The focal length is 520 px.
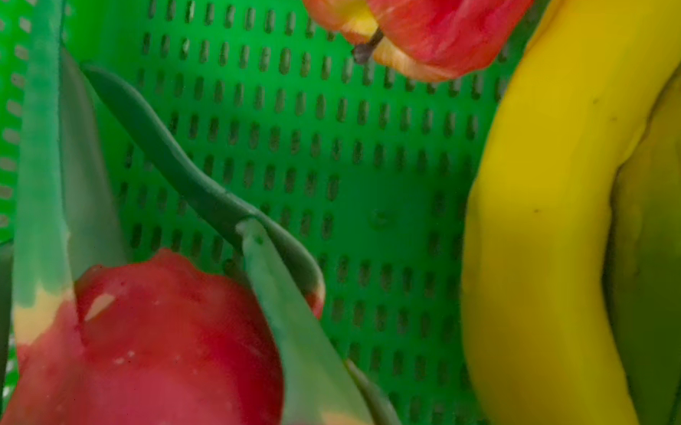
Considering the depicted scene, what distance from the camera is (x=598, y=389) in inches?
5.25

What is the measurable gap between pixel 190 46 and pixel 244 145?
0.116ft

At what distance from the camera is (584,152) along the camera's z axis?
138mm

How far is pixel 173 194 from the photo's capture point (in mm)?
156

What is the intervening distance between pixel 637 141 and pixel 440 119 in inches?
1.92

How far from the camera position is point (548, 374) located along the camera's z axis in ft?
0.44

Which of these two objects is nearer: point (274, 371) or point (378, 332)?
point (274, 371)

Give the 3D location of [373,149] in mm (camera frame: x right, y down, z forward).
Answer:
(9, -18, 166)

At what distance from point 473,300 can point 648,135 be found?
0.06 meters

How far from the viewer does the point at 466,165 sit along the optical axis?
0.17 metres

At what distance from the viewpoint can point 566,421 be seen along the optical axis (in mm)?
131

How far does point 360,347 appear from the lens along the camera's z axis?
16.4cm

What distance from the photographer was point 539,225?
13.8 centimetres

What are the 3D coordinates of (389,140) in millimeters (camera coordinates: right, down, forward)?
(13, -21, 166)

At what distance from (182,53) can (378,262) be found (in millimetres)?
88

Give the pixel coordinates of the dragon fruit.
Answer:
(139, 403)

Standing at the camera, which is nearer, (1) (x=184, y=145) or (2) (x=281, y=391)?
(2) (x=281, y=391)

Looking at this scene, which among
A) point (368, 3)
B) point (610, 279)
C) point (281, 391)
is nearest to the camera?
point (281, 391)
